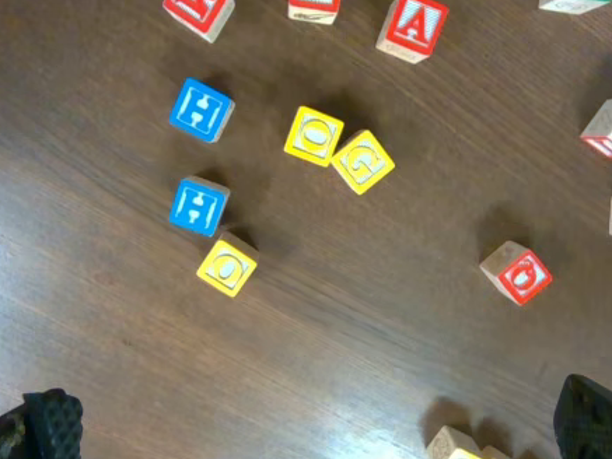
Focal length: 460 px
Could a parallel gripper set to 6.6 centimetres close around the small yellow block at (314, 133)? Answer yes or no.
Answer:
Yes.
